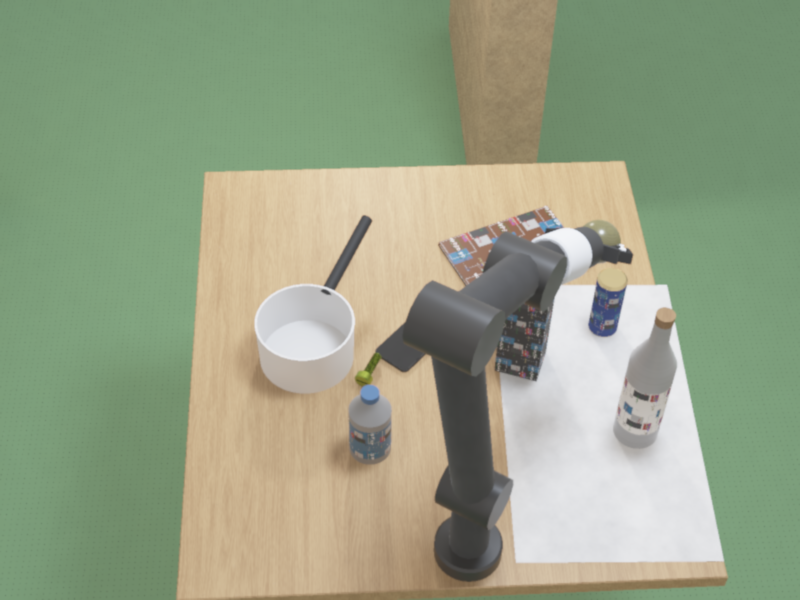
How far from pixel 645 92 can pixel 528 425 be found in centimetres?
215.5

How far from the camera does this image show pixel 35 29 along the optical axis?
166.16 inches

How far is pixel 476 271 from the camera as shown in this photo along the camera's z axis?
2382 millimetres

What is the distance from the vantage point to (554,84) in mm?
4075

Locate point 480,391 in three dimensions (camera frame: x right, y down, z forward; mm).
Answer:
(97, 110, 1545)

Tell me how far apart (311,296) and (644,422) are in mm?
617

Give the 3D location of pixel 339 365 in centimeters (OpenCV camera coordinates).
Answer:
(-10.3, 11.2, 218.4)

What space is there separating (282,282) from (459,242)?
0.345 meters

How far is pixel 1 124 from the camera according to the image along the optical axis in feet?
12.826

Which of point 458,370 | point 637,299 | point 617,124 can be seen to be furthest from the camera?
point 617,124

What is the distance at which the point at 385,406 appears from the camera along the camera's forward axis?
2.041m

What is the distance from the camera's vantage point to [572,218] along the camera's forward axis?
2493 millimetres

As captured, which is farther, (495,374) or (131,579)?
(131,579)

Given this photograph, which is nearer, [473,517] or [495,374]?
[473,517]

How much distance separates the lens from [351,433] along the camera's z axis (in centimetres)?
207.2

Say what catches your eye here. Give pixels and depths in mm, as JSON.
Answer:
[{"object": "bolt", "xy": [368, 371], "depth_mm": 2210}]

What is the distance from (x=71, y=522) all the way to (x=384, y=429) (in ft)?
4.081

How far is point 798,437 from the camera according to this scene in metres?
3.187
